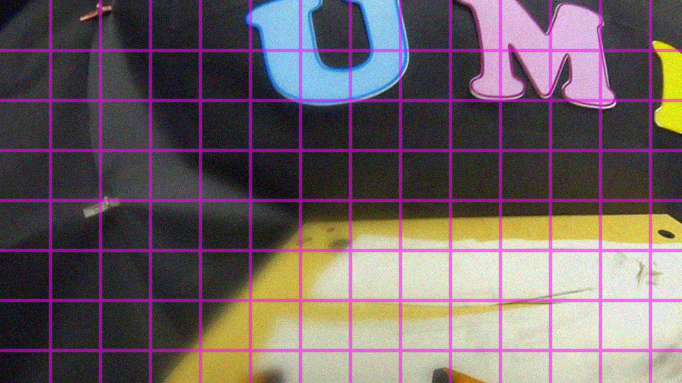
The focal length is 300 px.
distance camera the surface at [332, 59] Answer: 0.502 metres
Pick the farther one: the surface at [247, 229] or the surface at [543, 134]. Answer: the surface at [247, 229]
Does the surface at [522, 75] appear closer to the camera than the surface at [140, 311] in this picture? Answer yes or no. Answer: yes
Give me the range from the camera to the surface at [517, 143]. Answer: 0.502 metres
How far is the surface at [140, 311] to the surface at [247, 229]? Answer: 0.364 metres
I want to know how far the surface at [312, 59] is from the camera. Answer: 0.507 metres
